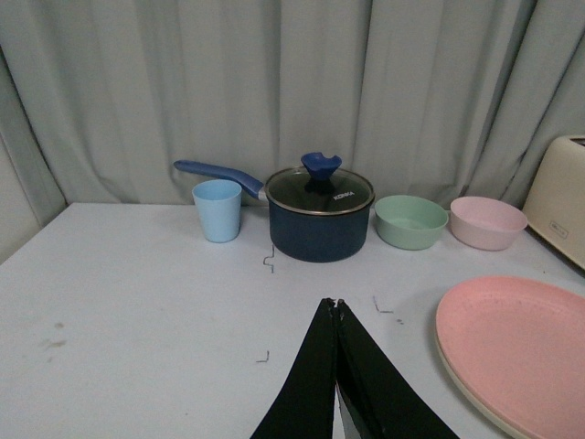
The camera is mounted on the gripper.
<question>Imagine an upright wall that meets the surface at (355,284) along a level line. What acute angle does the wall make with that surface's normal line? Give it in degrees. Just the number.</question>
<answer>0</answer>
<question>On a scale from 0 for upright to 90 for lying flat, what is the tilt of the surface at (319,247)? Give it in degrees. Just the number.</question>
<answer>7</answer>
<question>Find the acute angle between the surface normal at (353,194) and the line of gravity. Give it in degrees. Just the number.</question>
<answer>10</answer>
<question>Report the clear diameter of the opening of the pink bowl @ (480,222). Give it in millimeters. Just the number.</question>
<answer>112</answer>
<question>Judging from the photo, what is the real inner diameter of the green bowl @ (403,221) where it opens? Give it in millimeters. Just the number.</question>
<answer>108</answer>
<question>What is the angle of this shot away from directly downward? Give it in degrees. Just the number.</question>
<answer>60</answer>
